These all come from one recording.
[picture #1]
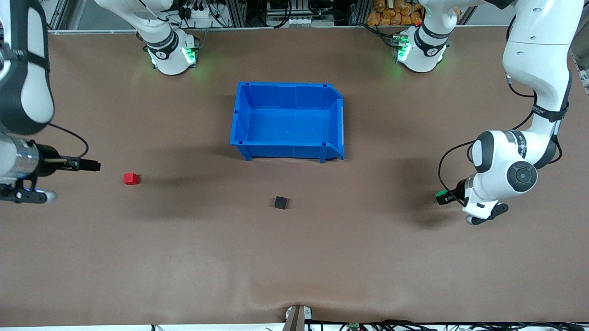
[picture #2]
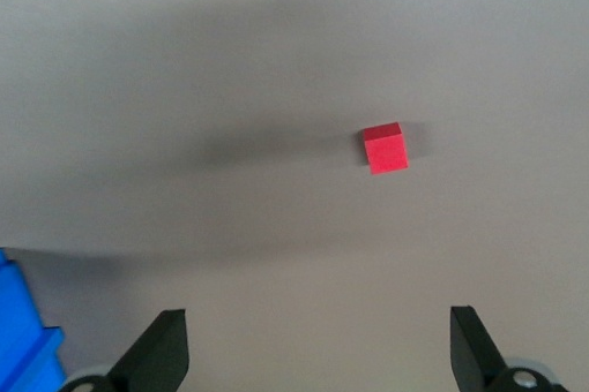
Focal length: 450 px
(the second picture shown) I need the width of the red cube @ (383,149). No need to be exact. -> The red cube @ (383,149) has a width of 3 cm.
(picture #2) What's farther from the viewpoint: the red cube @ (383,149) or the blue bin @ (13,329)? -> Comparing the red cube @ (383,149) with the blue bin @ (13,329), the object at greater depth is the blue bin.
